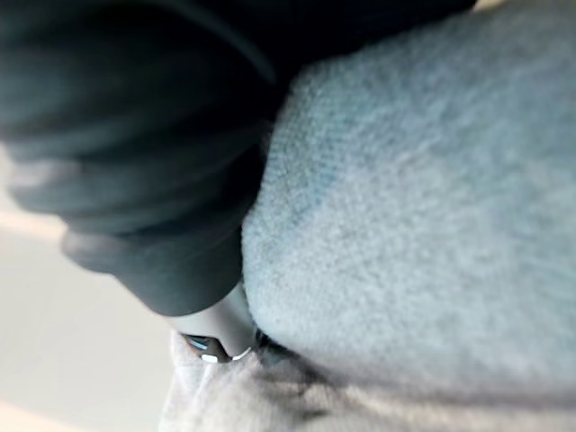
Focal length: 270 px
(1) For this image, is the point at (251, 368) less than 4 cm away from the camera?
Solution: Nope.
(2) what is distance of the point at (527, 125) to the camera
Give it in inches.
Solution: 1.5 in.
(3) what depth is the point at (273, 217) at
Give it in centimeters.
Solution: 6.6 cm.
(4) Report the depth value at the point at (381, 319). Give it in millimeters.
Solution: 59 mm.
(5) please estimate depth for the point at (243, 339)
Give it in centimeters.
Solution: 8.6 cm.
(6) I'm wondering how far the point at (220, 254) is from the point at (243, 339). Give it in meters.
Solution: 0.036 m.
